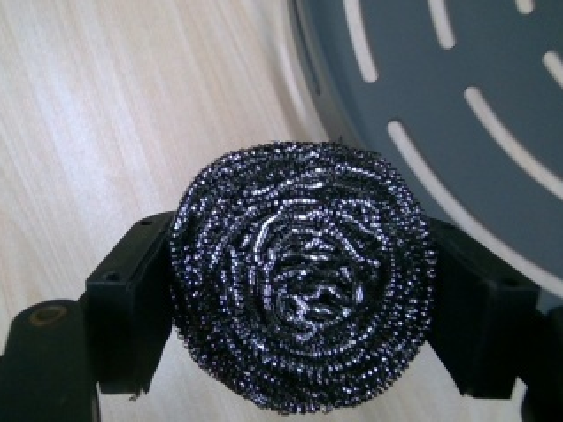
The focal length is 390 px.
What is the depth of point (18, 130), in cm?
19.3
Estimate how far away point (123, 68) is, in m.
0.192
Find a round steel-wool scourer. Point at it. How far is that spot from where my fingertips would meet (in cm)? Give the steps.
Where the fingertips would meet: pixel (283, 231), depth ≈ 11.2 cm
Round steel-wool scourer: pixel (303, 254), depth ≈ 6.4 cm
Forward = object depth − fingertip depth = 6.4 − 11.2 = -4.8 cm
Right of the fingertips ≈ 0.0 cm
Down from the fingertips ≈ 0.1 cm
Distance = √(forward² + right² + down²) = √((-4.8)² + 0.0² + 0.1²) = 4.8 cm
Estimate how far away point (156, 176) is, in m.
0.191
